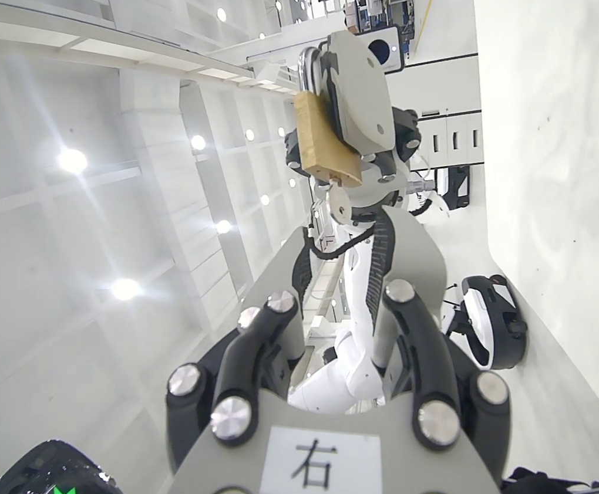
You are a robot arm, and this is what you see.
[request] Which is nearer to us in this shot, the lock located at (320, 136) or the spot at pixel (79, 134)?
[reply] the lock located at (320, 136)
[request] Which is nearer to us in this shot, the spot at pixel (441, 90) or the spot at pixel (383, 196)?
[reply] the spot at pixel (383, 196)
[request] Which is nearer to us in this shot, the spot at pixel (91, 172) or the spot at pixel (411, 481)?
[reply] the spot at pixel (411, 481)
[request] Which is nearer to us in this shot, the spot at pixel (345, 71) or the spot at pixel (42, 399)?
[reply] the spot at pixel (345, 71)
